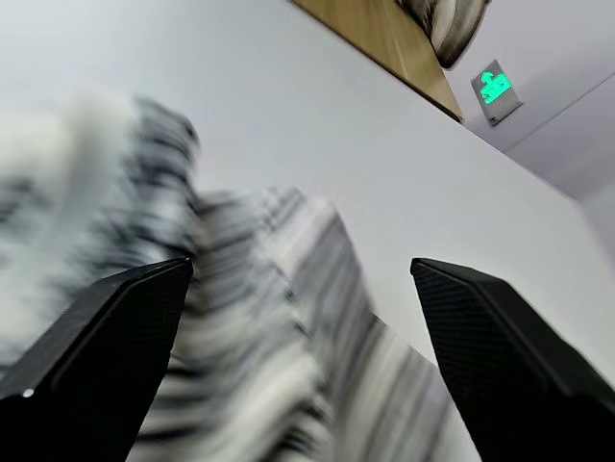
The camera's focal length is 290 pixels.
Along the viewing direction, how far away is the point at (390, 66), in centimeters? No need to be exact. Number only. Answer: 34
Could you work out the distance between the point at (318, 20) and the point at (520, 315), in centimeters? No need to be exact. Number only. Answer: 34
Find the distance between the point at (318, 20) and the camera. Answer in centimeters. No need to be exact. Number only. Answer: 29
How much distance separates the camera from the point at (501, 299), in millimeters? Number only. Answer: 63
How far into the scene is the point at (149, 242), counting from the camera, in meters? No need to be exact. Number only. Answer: 0.10
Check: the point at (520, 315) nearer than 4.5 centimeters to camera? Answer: no
